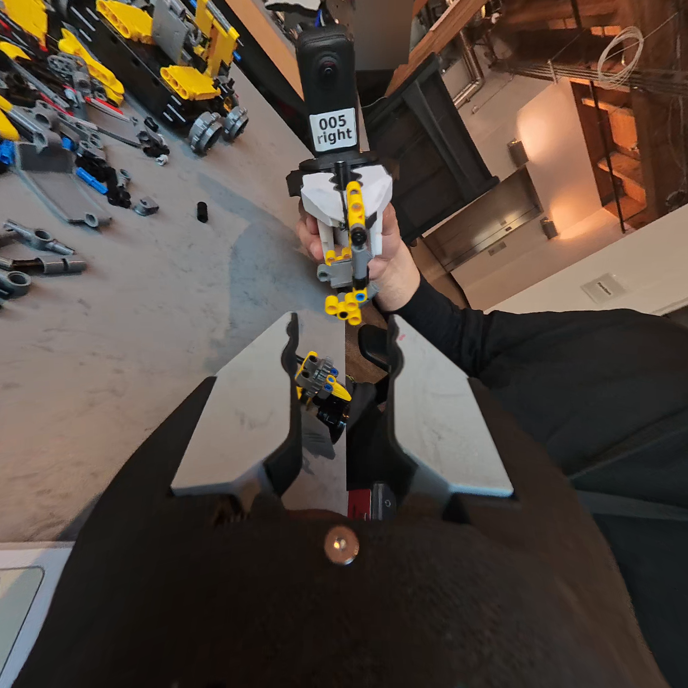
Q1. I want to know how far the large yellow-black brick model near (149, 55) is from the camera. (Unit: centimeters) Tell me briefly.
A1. 23.7 centimeters, roughly.

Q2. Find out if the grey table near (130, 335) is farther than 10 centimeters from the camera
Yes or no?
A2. Yes

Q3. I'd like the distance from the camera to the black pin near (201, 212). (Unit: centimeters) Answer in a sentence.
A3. It's about 23.2 centimeters away.

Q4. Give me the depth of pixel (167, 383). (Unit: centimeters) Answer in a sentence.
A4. It's roughly 15.4 centimeters from the lens.

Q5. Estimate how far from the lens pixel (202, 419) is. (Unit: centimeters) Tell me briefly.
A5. Roughly 7.8 centimeters from the viewpoint.

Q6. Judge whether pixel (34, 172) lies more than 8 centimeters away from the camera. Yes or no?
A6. Yes

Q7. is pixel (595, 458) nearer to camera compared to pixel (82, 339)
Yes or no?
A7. No

